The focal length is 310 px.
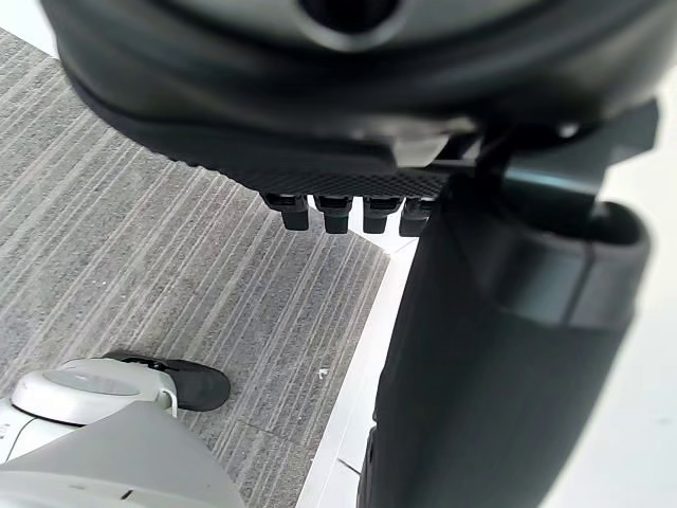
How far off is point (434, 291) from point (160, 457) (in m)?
0.17

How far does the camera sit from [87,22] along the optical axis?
0.04 m

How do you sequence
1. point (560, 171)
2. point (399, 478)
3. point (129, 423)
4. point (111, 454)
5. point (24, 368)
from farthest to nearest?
point (24, 368)
point (129, 423)
point (111, 454)
point (399, 478)
point (560, 171)

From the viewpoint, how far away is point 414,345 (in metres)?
0.06

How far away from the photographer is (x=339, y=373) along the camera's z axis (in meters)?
0.62

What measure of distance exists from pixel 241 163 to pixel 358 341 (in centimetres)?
61.5

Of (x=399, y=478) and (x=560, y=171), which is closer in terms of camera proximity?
(x=560, y=171)

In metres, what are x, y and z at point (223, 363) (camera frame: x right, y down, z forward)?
(-0.225, 0.164, 0.556)

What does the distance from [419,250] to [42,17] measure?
831 mm

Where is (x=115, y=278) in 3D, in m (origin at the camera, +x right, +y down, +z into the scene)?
(-0.393, 0.015, 0.528)

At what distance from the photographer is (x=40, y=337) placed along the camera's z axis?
0.47 meters

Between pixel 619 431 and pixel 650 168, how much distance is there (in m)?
0.20

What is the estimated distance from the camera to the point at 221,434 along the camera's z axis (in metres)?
0.53

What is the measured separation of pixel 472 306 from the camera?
52 millimetres

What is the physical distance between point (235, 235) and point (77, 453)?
51.2 centimetres

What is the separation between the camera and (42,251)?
50.1cm

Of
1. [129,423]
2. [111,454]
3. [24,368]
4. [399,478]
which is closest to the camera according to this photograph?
[399,478]

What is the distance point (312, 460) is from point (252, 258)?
1.276ft

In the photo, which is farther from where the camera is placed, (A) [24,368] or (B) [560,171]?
(A) [24,368]

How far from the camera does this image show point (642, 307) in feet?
0.69

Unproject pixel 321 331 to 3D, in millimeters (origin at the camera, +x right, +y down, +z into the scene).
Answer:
(-62, 124, 632)

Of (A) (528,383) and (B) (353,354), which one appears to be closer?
(A) (528,383)

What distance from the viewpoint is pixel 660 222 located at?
0.22 meters
